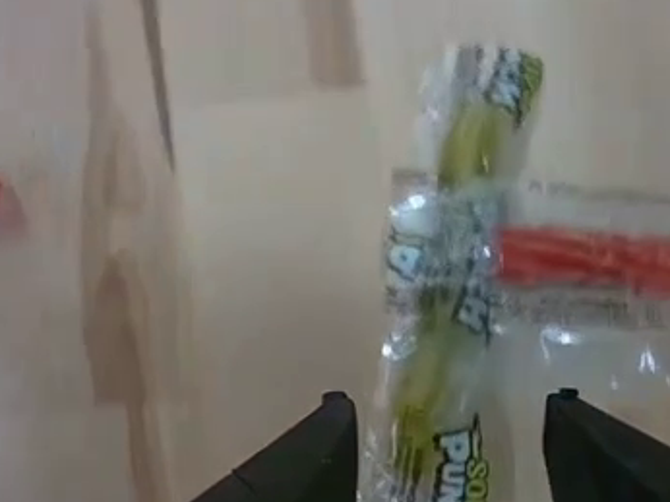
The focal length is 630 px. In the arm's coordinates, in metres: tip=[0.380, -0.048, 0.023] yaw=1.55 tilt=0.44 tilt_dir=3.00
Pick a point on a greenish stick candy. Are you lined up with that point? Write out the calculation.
Greenish stick candy: pixel (446, 324)
Going straight down, the gripper lands at: (436, 409)
Error right in the picture ≈ 0.003 m
Error up in the picture ≈ 0.019 m
Picture right, in the arm's axes = (cos(yaw), sin(yaw)) = (cos(1.55), sin(1.55)) = (0.021, 1.000)
Picture up, in the arm's axes = (-sin(yaw), cos(yaw)) = (-1.000, 0.021)
Move = error right × picture right + error up × picture up = 0.003 × (0.021, 1.000) + 0.019 × (-1.000, 0.021) = (-0.019, 0.003) m
Target = tip + move = (0.380, -0.048) + (-0.019, 0.003) = (0.361, -0.045) m
Distance to move = √((-0.019)² + 0.003²) = 0.019 m
Lined up (within 0.02 m)? 0.019 < 0.02, so yes
